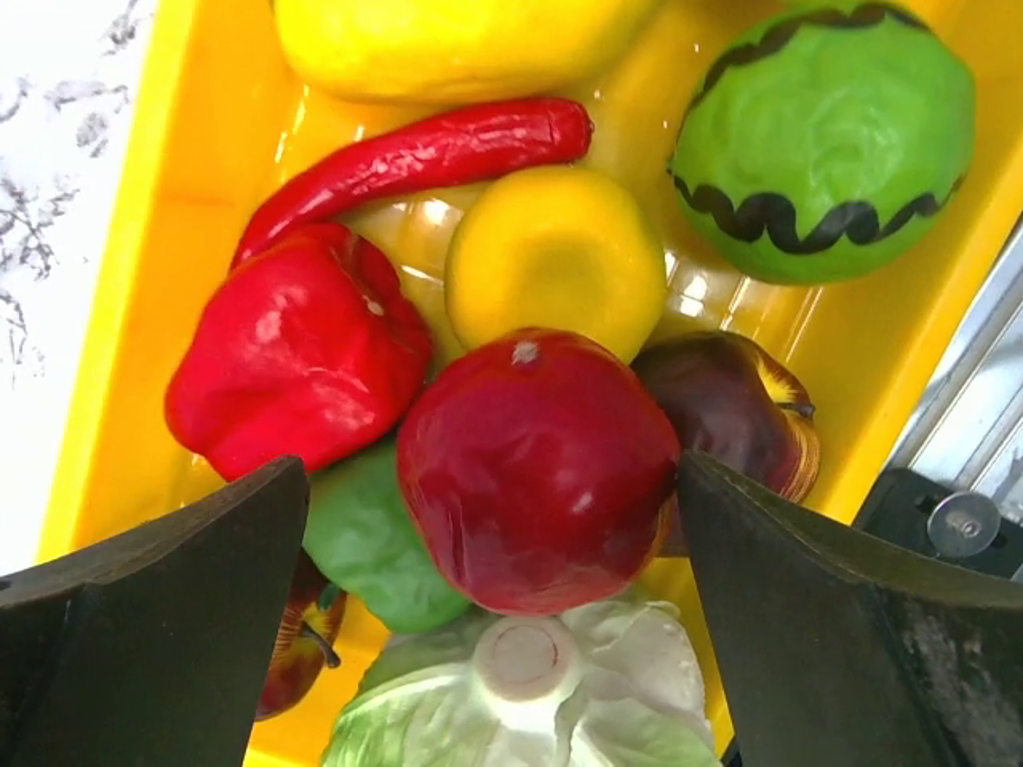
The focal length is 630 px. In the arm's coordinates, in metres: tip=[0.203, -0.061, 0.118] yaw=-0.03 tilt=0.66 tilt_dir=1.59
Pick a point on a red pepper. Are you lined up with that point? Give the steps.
Red pepper: at (307, 358)
Going straight down, the gripper lands at: (490, 469)
Error right in the image ≈ -0.057 m
Error up in the image ≈ 0.020 m
Image right, in the arm's axes = (cos(yaw), sin(yaw)) = (cos(-0.03), sin(-0.03)) = (1.000, -0.030)
Image up, in the arm's axes = (-sin(yaw), cos(yaw)) = (0.030, 1.000)
Move = error right × image right + error up × image up = -0.057 × (1.000, -0.030) + 0.020 × (0.030, 1.000) = (-0.056, 0.022) m
Target = tip + move = (0.203, -0.061) + (-0.056, 0.022) = (0.147, -0.039) m
Distance to move = √((-0.056)² + 0.022²) = 0.060 m
Lined up (within 0.02 m)? 0.060 ≥ 0.02, so no
